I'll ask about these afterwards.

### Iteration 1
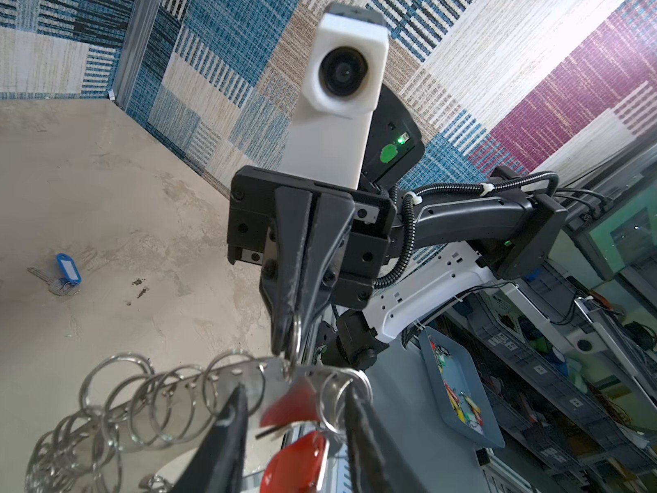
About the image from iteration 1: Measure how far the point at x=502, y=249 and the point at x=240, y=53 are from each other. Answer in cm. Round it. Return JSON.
{"result_cm": 65}

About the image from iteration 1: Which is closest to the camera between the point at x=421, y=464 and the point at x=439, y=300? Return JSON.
{"result": "point at x=439, y=300"}


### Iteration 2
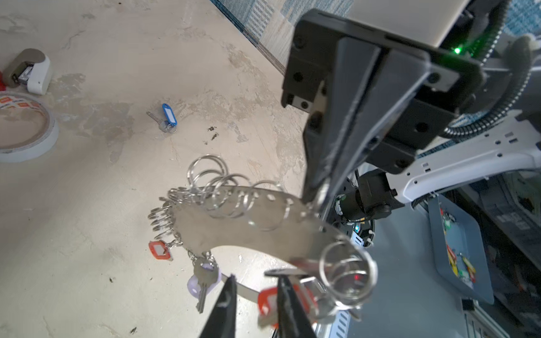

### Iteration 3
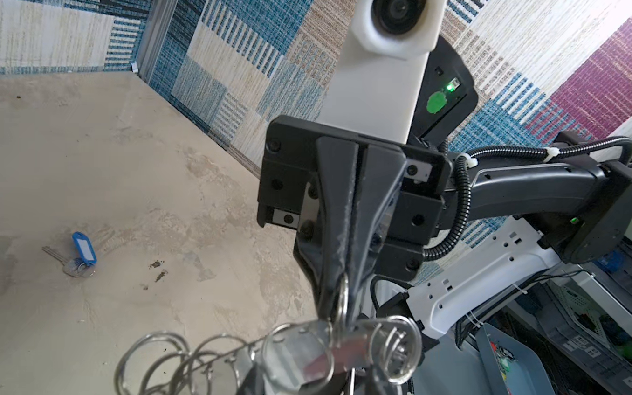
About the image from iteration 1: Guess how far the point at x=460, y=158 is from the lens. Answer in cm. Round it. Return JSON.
{"result_cm": 68}

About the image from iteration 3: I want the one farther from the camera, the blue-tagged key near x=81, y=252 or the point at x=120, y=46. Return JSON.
{"result": "point at x=120, y=46"}

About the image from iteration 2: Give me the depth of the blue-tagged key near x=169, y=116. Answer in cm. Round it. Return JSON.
{"result_cm": 39}

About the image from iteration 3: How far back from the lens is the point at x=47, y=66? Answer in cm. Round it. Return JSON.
{"result_cm": 60}

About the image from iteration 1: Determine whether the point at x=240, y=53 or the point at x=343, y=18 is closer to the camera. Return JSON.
{"result": "point at x=343, y=18"}

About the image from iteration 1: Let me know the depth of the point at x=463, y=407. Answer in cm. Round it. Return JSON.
{"result_cm": 82}

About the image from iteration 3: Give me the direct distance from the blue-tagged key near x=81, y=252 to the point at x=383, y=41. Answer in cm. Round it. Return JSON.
{"result_cm": 42}

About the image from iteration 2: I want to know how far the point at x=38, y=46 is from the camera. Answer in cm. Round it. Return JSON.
{"result_cm": 33}

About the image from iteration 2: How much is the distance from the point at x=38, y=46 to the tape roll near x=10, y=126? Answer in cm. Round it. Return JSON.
{"result_cm": 16}

